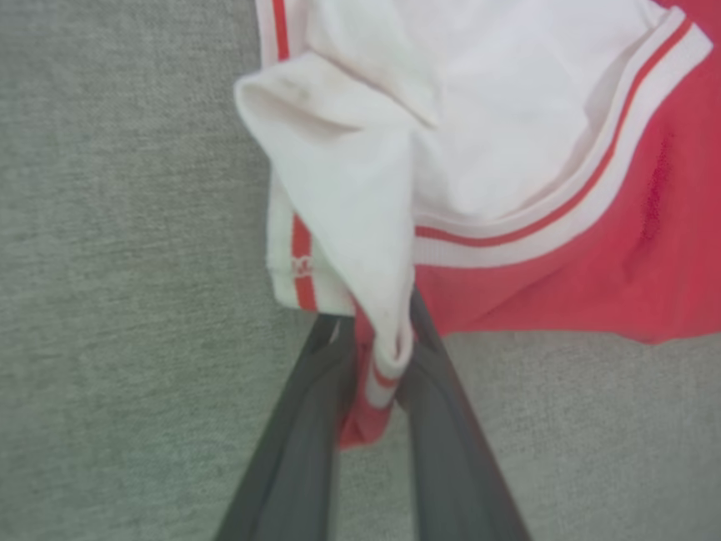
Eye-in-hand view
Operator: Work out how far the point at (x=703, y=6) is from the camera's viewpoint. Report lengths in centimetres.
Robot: 14.6 cm
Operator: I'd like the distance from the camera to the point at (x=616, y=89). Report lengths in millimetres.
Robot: 127 mm
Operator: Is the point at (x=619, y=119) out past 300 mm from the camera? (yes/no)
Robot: no
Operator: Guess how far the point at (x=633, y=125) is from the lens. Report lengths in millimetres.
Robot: 126 mm
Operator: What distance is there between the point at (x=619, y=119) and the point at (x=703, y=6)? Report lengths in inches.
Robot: 3.2 in
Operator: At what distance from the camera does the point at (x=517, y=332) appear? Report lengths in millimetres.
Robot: 134 mm
